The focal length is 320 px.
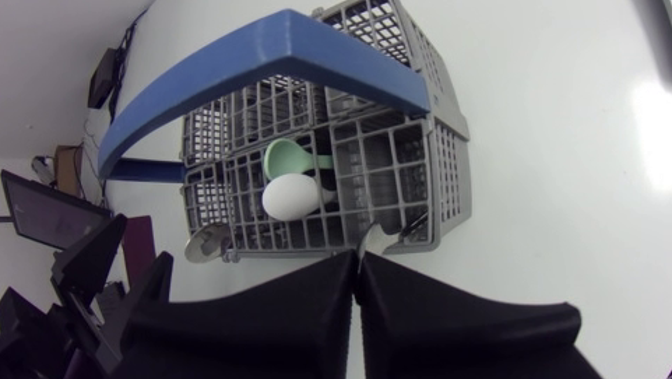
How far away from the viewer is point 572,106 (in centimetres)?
19.3

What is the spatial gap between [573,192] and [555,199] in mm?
17

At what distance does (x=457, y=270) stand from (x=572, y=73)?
193mm

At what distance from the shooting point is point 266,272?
15.08 inches

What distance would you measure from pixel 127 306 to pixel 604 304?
353 mm

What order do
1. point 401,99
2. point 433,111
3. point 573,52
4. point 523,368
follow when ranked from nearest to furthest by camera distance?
point 523,368
point 401,99
point 433,111
point 573,52

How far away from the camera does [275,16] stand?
81mm

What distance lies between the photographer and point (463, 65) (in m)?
0.24

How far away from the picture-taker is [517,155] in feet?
0.73

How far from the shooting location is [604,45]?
0.555ft

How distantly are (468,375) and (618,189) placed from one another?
23.7 cm

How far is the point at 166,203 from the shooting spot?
1.754ft

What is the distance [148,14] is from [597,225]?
1.00 metres

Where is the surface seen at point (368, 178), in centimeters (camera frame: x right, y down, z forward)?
(1.6, -0.6, 15.9)

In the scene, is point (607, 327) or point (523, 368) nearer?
point (523, 368)

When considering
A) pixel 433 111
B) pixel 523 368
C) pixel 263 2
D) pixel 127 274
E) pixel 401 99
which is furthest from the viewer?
pixel 127 274

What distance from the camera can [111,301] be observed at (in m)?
0.79

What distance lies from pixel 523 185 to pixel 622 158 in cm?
9.0

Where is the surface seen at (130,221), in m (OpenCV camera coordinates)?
(-0.510, 0.085, 0.667)

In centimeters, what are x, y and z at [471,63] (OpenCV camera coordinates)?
(11.5, -10.7, 23.9)

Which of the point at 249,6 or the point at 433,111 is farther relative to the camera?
the point at 249,6

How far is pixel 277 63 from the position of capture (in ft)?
0.27

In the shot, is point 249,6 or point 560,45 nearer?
point 560,45
